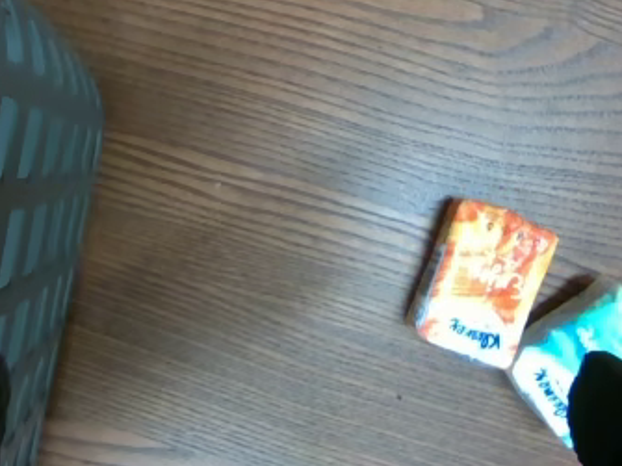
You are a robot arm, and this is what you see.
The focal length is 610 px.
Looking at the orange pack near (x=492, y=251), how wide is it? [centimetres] approximately 5.4 cm
